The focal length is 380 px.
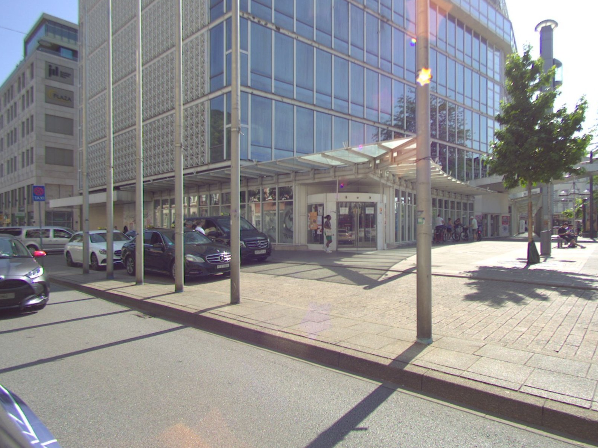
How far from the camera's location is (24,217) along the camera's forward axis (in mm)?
55464

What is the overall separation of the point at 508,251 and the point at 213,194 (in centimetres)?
1728

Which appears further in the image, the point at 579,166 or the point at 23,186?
the point at 23,186

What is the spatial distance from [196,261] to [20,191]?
63016 mm

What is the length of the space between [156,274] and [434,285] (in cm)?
820

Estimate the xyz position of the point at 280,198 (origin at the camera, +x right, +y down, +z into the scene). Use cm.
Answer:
(-96, -135, 2033)

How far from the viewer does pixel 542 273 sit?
31.0 feet

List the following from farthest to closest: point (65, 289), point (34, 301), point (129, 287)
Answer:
point (65, 289)
point (129, 287)
point (34, 301)

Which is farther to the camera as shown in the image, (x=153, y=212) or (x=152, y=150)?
(x=153, y=212)

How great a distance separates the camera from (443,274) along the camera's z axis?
32.6 feet

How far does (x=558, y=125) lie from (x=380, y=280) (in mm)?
7713

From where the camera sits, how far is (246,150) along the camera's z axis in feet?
73.5

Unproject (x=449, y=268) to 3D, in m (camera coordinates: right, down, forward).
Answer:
(4.43, 1.27, 10.83)

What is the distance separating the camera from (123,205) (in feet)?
111

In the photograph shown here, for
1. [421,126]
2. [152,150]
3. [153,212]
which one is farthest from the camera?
[153,212]

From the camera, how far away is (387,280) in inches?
374

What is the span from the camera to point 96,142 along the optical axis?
118 ft

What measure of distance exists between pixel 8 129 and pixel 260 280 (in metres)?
72.0

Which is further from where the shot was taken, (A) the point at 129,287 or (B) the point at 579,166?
(B) the point at 579,166

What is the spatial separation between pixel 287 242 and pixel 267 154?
5939 mm

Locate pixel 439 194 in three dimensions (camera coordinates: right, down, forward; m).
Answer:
(10.56, -2.11, 27.76)

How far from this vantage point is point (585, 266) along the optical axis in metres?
11.2

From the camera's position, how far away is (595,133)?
11.1m
